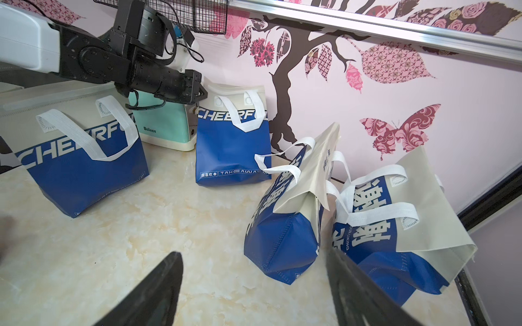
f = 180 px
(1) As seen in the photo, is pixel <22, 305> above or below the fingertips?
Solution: Below.
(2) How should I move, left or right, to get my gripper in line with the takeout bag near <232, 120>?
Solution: Left.
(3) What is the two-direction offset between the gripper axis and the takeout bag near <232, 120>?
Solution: Left: 6.2 cm, down: 5.0 cm.
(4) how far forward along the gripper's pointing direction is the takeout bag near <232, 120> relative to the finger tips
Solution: Approximately 41.8 cm.
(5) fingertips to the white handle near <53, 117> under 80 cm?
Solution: Yes.
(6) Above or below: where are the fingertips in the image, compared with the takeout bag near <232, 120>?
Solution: Below.
